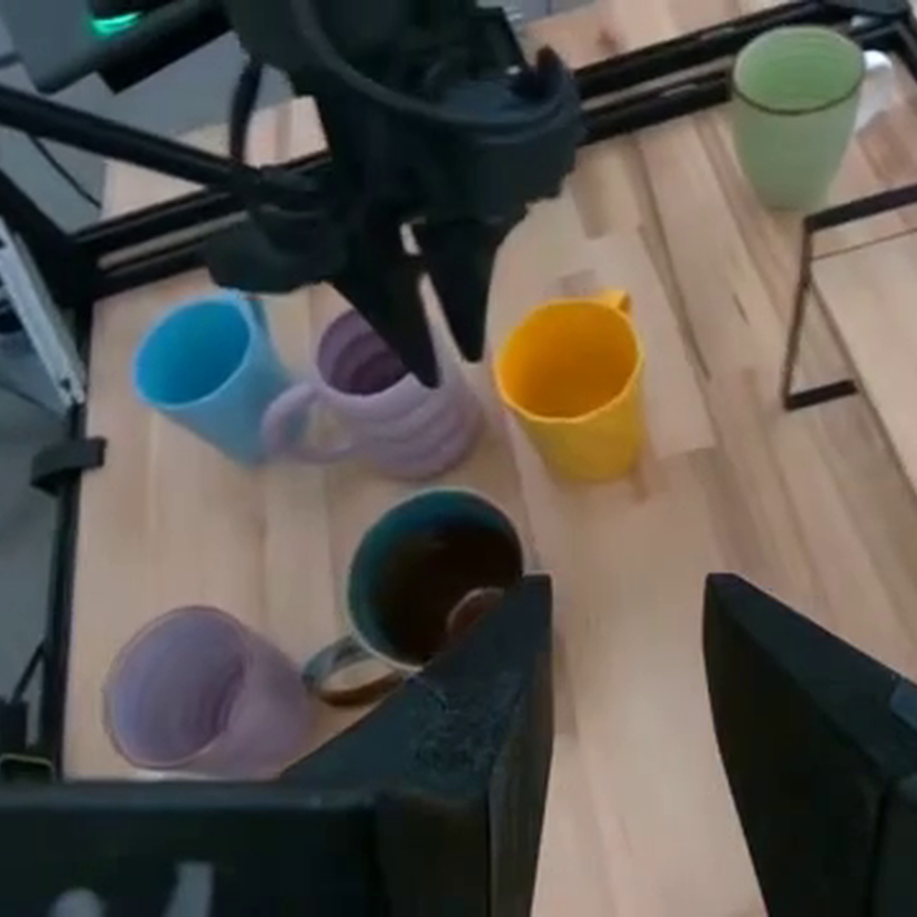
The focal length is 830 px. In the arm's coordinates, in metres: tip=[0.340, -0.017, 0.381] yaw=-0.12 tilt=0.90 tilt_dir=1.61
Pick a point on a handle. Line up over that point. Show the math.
Handle: at (342, 653)
Spot straight below the gripper: (719, 858)
Offset right in the image ≈ -0.182 m
Offset up in the image ≈ 0.092 m
Image right, in the arm's axes = (cos(yaw), sin(yaw)) = (cos(-0.12), sin(-0.12)) = (0.993, -0.120)
Image up, in the arm's axes = (-sin(yaw), cos(yaw)) = (0.120, 0.993)
Move = offset right · image right + offset up · image up = -0.182 · (0.993, -0.120) + 0.092 · (0.120, 0.993) = (-0.170, 0.113) m
New position = tip + move = (0.340, -0.017) + (-0.170, 0.113) = (0.170, 0.096) m
Distance to move = √((-0.170)² + 0.113²) = 0.204 m
Lined up before the move (within 0.02 m)? 0.204 ≥ 0.02, so no
